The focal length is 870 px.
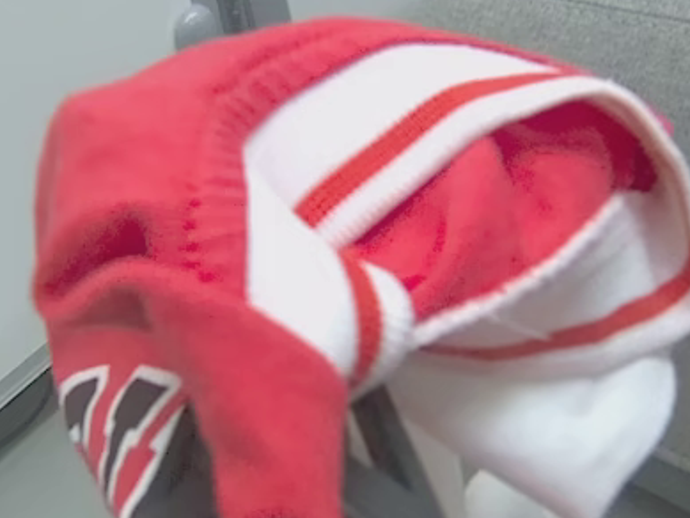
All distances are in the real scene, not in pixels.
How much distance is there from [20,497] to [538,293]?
0.608 m

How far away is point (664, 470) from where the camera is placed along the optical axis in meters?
0.457

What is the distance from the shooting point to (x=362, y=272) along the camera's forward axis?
0.289 feet

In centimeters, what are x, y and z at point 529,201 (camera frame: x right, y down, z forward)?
(2.3, -0.7, 10.7)

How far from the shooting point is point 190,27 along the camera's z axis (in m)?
0.640

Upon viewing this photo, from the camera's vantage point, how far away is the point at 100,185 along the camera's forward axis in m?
0.089

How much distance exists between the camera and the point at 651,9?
0.354 m

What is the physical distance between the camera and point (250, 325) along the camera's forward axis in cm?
7.8

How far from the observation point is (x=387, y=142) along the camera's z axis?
0.102m

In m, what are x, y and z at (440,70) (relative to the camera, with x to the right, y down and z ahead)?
(0.012, -0.023, 0.108)

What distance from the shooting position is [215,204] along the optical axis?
87 mm

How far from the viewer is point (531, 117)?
0.357 feet

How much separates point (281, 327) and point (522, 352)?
0.041 metres

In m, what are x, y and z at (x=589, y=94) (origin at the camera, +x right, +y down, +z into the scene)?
(0.030, -0.020, 0.107)
